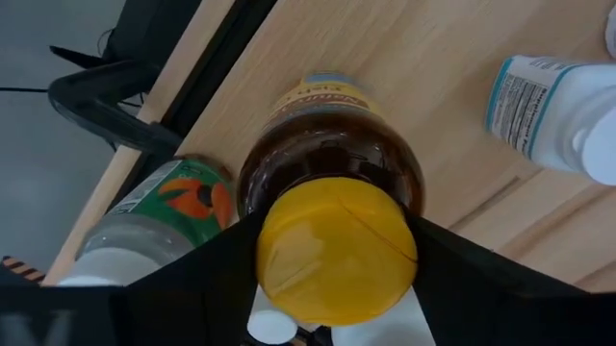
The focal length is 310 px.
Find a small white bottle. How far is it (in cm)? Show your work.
Location: (551, 115)
Edge pixels: (549, 167), (560, 59)
Span in the image = √((560 − 549)² + (167 − 59)²) = 109 px
Real span ≈ 5.5 cm
Distance from the camera = focal length × real span ÷ span in the image = 310 × 5.5 ÷ 109 = 15.6 cm
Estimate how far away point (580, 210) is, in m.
0.27
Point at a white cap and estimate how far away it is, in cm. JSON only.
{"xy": [110, 265], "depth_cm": 13.6}
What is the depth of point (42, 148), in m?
1.19
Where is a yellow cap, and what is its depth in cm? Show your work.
Location: (337, 251)
Edge pixels: (257, 251), (416, 251)
Span in the image = 416 − 257 = 159 px
Real span ≈ 4.4 cm
Distance from the camera = focal length × real span ÷ span in the image = 310 × 4.4 ÷ 159 = 8.6 cm
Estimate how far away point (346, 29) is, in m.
0.17
